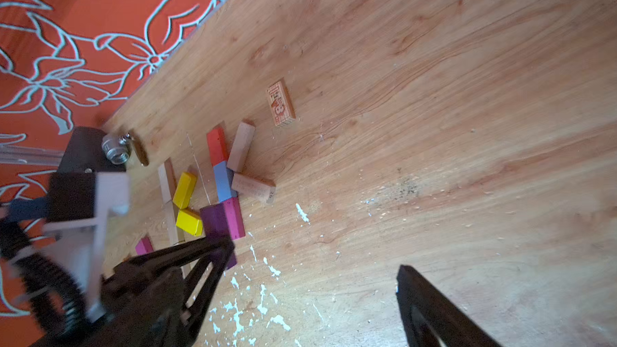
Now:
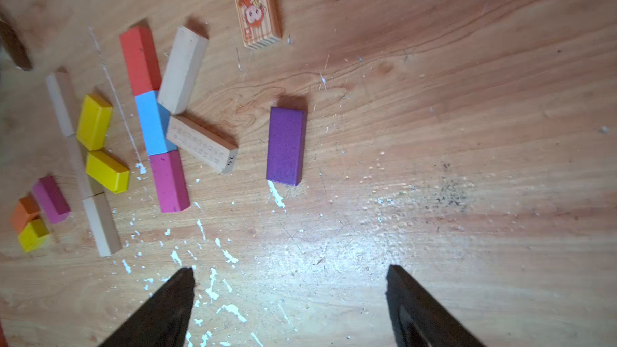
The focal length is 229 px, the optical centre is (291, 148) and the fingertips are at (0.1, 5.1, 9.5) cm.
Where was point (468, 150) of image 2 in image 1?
[408, 157]
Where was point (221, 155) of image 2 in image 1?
[265, 191]
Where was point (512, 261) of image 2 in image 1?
[458, 223]
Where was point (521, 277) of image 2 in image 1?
[468, 234]
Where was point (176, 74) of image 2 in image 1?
[238, 148]
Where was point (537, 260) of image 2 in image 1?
[472, 218]
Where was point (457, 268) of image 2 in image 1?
[426, 238]
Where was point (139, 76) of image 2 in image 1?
[216, 153]
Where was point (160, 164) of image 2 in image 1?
[227, 206]
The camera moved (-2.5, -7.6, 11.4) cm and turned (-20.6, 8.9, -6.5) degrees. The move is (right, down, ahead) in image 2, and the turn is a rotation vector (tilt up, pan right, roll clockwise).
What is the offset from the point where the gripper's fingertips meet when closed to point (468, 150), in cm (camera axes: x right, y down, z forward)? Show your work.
In image 1: (408, 157)
Lens distortion: small
Corrected for the turn = (408, 157) rotated by (20.6, -8.9, 6.5) degrees = (373, 86)
Shift in x = 373 − 468 = -95 px
Pixels from centre = 373 − 291 = 82 px
Depth = (focal length × move right − pixels from centre × move ahead) / shift = (229 × (-2.5) − 82 × 11.4) / (-95) = (-572.5 − 934.8) / (-95) = -1507.3 / (-95) = 15.9 cm
Right of the camera = (x − centre x) × depth / focal length = (468 − 291) × 15.9 / 229 = 12.3 cm
Down from the camera = (y − centre y) × depth / focal length = (150 − 148) × 15.9 / 229 = 0.1 cm
From the fingertips = (right, down, depth) − fingertips = (12.3, 0.1, 15.9) − (0.1, 5.1, 9.5) = (12.2, -5.0, 6.4) cm
If I closed now, would that point be between the fingertips? no
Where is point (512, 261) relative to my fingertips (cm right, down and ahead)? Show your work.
In image 1: (458, 223)
Lens distortion: small
Corrected for the turn = (458, 223) rotated by (20.6, -8.9, 6.5) degrees = (397, 149)
Shift in x = 397 − 512 = -115 px
Pixels from centre = 397 − 291 = 106 px
Depth = (focal length × move right − pixels from centre × move ahead) / shift = (229 × (-2.5) − 106 × 11.4) / (-115) = (-572.5 − 1208.4) / (-115) = -1780.9 / (-115) = 15.5 cm
Right of the camera ≈ 15.0 cm
Down from the camera ≈ 7.1 cm
From the fingertips = (right, down, depth) − fingertips = (15.0, 7.1, 15.5) − (0.1, 5.1, 9.5) = (14.9, 2.0, 6.0) cm
If I closed now, would that point be between the fingertips? no
